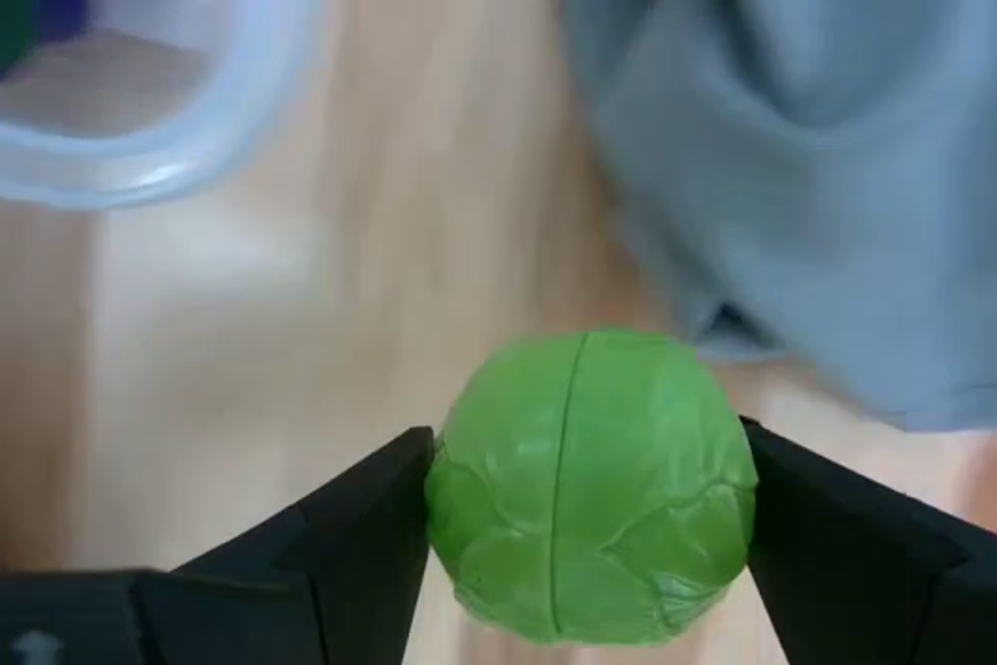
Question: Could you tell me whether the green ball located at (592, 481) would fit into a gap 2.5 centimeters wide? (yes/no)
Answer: no

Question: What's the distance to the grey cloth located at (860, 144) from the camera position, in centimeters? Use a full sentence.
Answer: The range from the camera to the grey cloth located at (860, 144) is 11.4 centimeters.

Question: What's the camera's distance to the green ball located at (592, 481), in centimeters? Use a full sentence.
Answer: The green ball located at (592, 481) appears at a camera distance of 7.9 centimeters.

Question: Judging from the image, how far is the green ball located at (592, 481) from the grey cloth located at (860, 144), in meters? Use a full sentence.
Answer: A string stretched from the green ball located at (592, 481) to the grey cloth located at (860, 144) would measure 0.085 meters.

